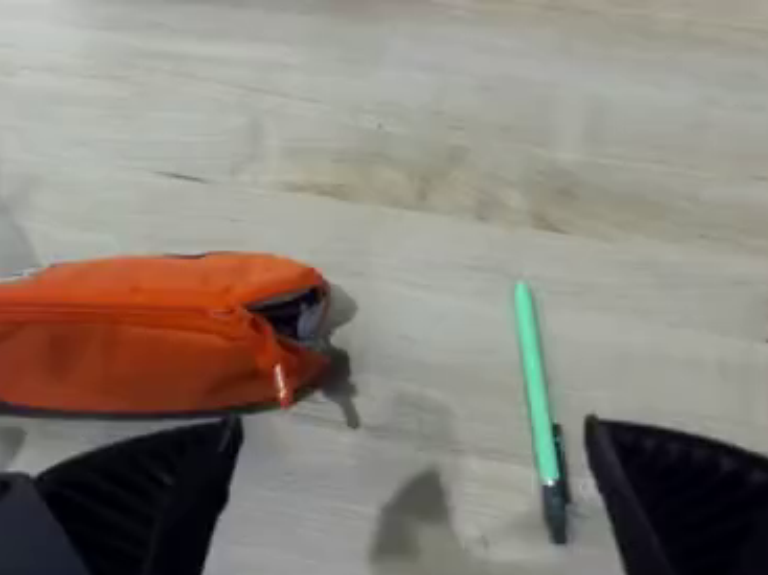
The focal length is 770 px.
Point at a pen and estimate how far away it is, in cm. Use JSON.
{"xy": [536, 408], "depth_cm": 41.7}
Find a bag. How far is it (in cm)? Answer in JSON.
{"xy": [105, 333], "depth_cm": 36.7}
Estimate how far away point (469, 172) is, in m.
0.457
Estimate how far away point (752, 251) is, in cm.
43.1
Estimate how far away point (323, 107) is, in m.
0.475
